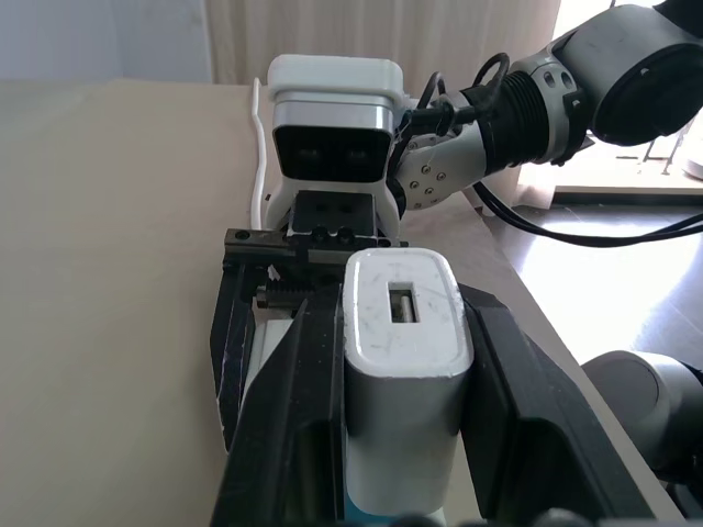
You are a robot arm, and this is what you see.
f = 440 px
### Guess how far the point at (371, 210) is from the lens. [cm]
17.5 centimeters

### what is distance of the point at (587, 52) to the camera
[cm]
25.1 centimeters

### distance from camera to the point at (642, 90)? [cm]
23.2 centimeters

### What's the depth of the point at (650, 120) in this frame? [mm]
244 millimeters

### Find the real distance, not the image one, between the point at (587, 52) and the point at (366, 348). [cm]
26.3 centimeters

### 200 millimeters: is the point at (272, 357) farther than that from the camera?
no

